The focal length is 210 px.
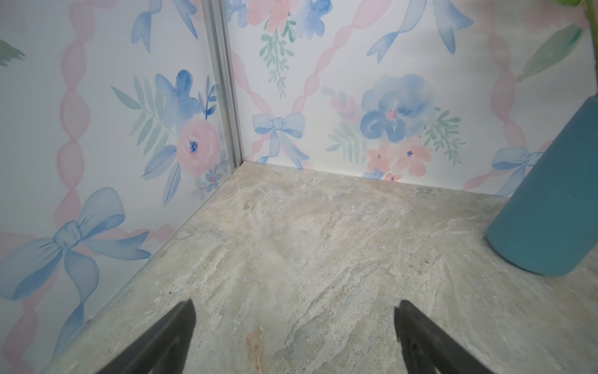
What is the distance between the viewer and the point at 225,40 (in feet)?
1.514

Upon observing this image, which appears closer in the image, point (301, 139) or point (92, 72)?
point (92, 72)

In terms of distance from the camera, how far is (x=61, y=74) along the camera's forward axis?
9.15 inches

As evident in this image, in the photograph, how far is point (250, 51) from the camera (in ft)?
1.559

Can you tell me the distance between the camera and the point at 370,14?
39.3cm

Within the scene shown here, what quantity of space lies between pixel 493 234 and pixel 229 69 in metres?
0.599

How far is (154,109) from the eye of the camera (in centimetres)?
35.2

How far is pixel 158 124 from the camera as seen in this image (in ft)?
1.194

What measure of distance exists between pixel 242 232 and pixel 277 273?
0.103 meters

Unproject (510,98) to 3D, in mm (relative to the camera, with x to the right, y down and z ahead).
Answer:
(419, -169, 403)

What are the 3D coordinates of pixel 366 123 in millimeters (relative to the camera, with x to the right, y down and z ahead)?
(170, -149, 490)

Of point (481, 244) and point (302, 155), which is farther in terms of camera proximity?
point (302, 155)

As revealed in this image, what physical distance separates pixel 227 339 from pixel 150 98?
357mm

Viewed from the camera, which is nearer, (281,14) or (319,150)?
(281,14)

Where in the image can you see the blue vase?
(550, 208)

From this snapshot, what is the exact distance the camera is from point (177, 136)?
0.411m

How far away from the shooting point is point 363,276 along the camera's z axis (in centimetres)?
30.1

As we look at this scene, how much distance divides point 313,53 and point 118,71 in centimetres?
34.8
